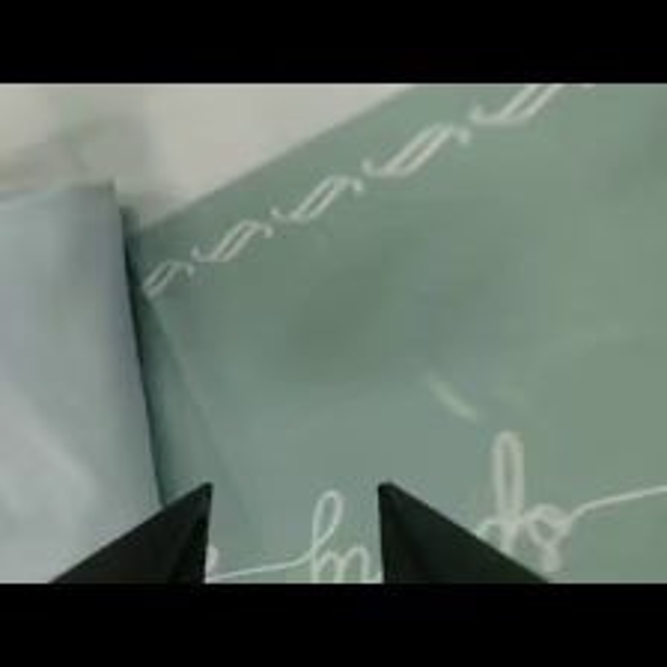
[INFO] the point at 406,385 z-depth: 226 millimetres.
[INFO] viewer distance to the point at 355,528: 249 millimetres.
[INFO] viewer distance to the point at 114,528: 287 millimetres.
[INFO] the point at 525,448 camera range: 214 millimetres.
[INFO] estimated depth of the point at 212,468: 272 millimetres.
